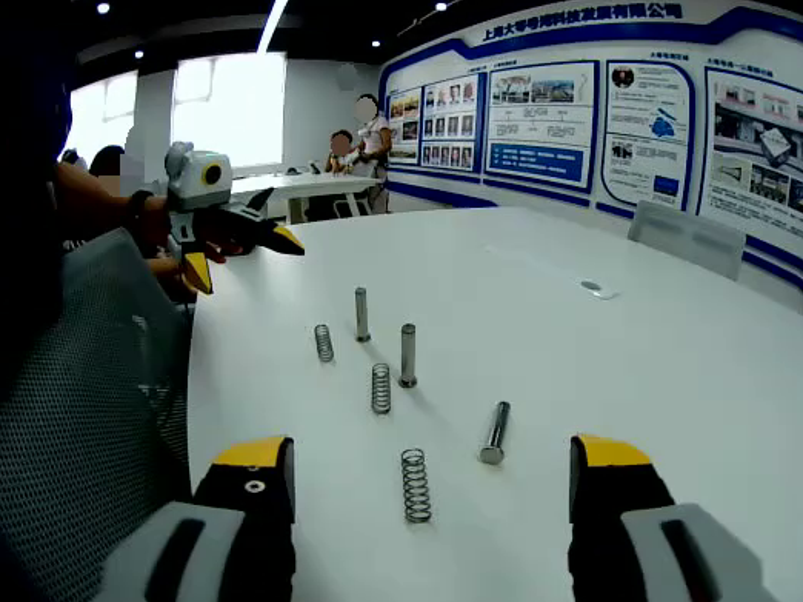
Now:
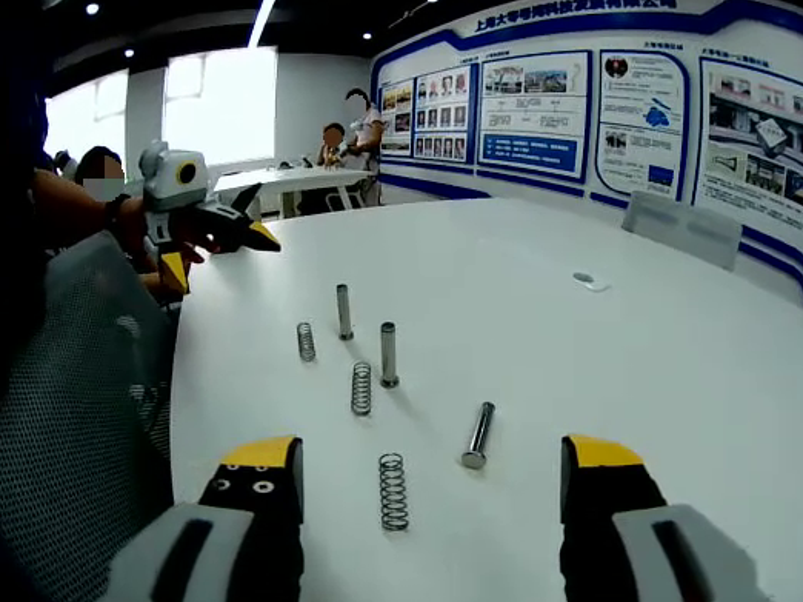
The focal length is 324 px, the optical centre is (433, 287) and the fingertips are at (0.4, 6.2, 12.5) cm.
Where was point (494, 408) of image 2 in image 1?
[509, 407]
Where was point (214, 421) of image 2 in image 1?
[232, 418]
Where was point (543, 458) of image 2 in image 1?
[552, 457]
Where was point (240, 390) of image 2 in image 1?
[258, 388]
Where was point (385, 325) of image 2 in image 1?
[405, 327]
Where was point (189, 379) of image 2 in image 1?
[207, 377]
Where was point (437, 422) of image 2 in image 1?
[454, 421]
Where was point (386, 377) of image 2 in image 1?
[405, 378]
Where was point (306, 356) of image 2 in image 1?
[324, 357]
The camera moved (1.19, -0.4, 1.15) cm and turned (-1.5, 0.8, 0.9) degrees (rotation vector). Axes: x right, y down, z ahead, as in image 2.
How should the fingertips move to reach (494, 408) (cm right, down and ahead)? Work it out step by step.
In image 1: (509, 407)
Lens distortion: too large to triangulate
Estimated depth ≈ 24.0 cm
Right of the camera ≈ 4.8 cm
Down from the camera ≈ 9.6 cm
Offset = (right, down, depth) - fingertips = (4.8, 9.6, 24.0) - (0.4, 6.2, 12.5) = (4.4, 3.4, 11.5) cm
Is that point where the fingertips would close? no
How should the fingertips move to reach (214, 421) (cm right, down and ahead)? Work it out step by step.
In image 1: (232, 418)
Lens distortion: too large to triangulate
Estimated depth ≈ 20.1 cm
Right of the camera ≈ -17.6 cm
Down from the camera ≈ 10.8 cm
Offset = (right, down, depth) - fingertips = (-17.6, 10.8, 20.1) - (0.4, 6.2, 12.5) = (-18.0, 4.6, 7.6) cm
Is that point where the fingertips would close? no
